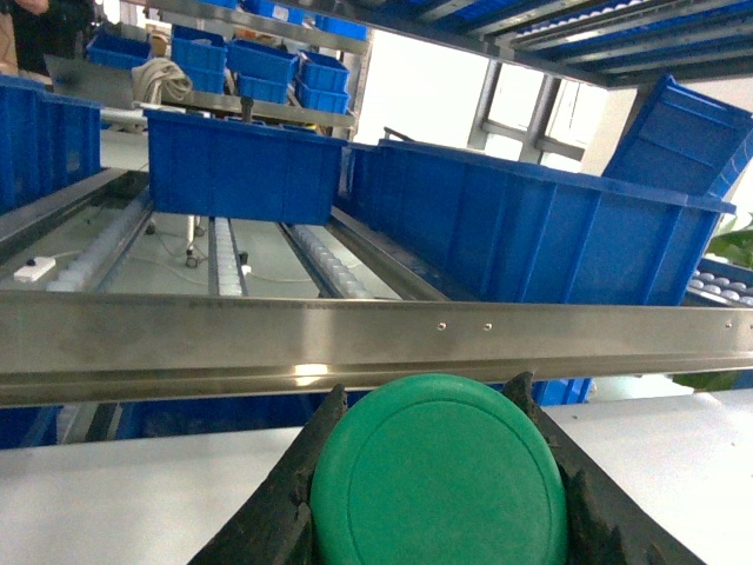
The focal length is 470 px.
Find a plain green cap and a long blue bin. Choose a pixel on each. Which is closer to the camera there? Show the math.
Plain green cap: at (435, 473), depth: about 6.7 cm
Long blue bin: at (284, 181), depth: about 82.8 cm
Comparison: 6.7 < 82.8
Closer: plain green cap
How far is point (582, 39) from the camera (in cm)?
108.7
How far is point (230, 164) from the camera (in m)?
0.787
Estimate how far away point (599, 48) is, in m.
1.104
